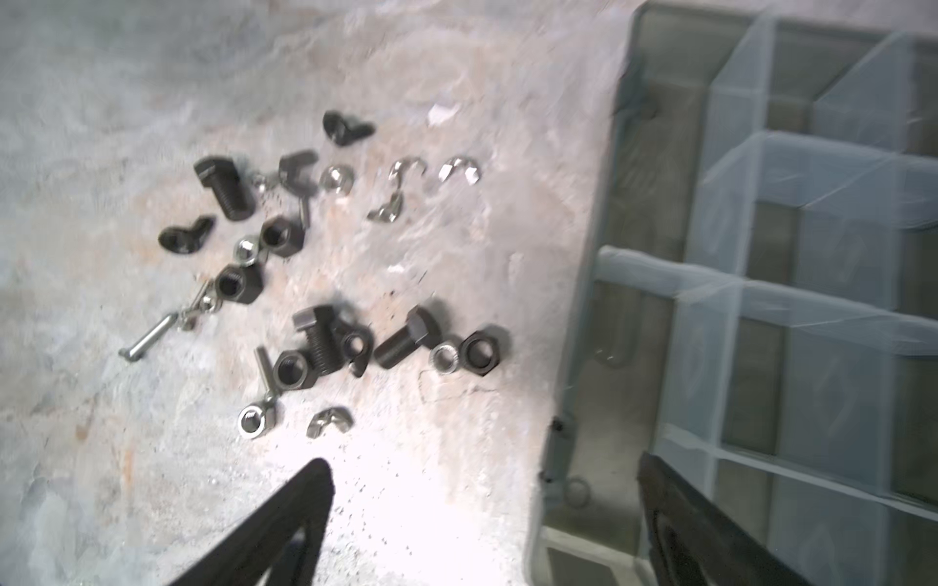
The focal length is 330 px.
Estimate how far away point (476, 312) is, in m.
0.219
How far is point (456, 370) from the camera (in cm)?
21.2
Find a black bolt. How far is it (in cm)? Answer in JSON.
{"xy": [216, 172], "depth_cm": 23.6}
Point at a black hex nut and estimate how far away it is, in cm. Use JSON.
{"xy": [239, 282], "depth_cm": 23.1}
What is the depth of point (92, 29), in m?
0.285
